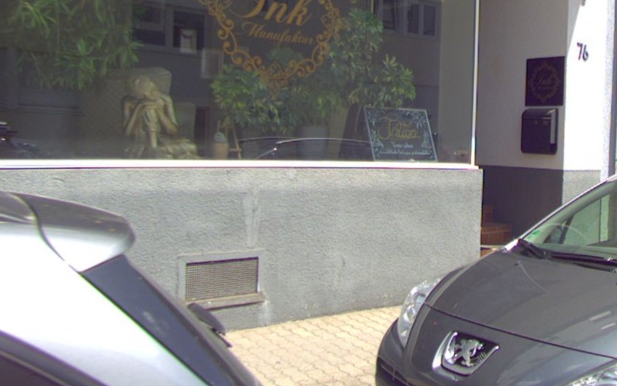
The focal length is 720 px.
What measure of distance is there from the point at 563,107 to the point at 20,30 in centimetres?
500

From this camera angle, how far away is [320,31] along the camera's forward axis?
216 inches

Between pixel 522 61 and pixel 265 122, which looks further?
pixel 522 61

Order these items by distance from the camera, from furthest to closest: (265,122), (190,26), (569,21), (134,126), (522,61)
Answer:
(190,26) → (522,61) → (569,21) → (265,122) → (134,126)

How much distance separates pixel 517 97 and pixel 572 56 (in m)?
0.78

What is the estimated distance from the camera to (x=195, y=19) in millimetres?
10263

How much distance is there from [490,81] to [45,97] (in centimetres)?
491

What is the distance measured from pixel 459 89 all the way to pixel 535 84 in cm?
102

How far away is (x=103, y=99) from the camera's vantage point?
19.1 feet

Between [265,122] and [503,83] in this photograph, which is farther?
[503,83]

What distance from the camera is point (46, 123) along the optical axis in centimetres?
465

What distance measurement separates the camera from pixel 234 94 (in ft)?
17.8

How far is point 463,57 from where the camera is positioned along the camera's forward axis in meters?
8.19

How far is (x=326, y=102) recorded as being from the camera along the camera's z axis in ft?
19.7

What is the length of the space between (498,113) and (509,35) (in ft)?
2.73

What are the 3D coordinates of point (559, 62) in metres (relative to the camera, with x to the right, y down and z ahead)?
(2.59, -1.29, 7.12)

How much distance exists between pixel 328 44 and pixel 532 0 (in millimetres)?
2852

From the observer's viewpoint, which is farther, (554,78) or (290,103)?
(554,78)

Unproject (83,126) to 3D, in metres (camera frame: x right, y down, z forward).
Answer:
(-1.46, -0.43, 5.03)

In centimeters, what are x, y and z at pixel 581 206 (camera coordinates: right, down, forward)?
(150, 8, 380)

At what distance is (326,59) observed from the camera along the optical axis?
19.0ft

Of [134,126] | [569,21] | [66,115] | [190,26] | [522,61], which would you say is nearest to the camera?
[66,115]

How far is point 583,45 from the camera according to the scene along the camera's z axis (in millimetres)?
7112
